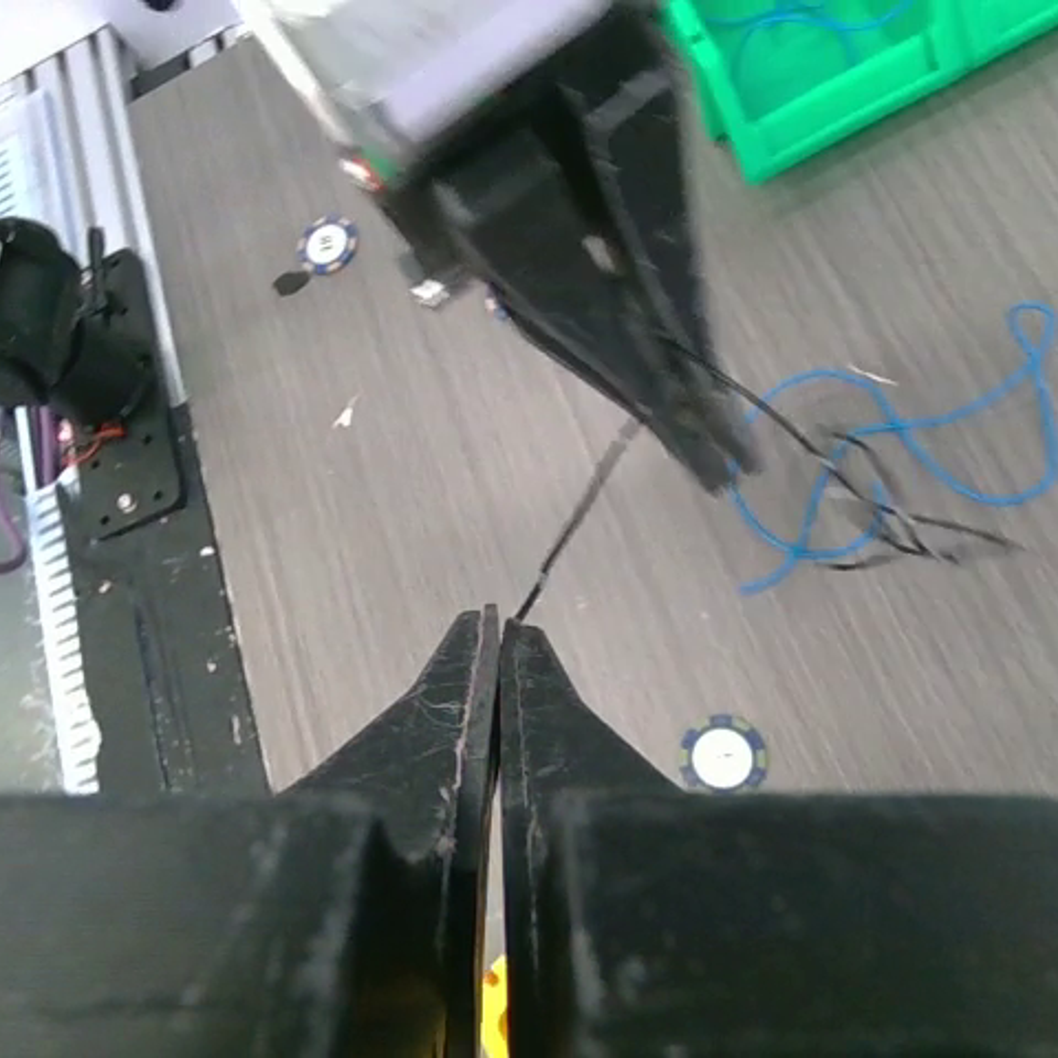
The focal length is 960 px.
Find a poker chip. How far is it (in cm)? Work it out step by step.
Position in the image: (721, 748)
Edges: (679, 753), (765, 753)
Size in pixels = 765 - 679 = 86 px
Physical size ≈ 4.0 cm
Distance = focal length · physical size / size in pixels = 960 · 4.0 / 86 = 44.7 cm
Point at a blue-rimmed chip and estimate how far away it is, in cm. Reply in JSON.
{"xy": [327, 247], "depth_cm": 60.3}
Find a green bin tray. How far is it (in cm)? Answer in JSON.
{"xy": [818, 93], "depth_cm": 47.7}
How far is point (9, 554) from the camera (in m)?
0.614
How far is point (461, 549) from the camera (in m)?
0.521
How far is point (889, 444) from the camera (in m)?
0.466
